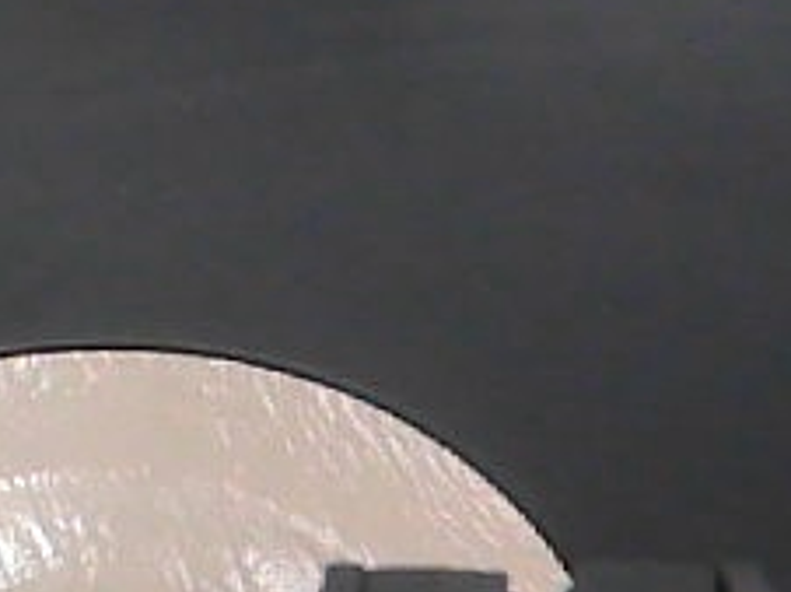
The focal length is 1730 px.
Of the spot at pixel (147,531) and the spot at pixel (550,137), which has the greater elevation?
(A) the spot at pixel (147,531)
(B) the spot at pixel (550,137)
A
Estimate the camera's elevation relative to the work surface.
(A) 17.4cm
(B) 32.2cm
B
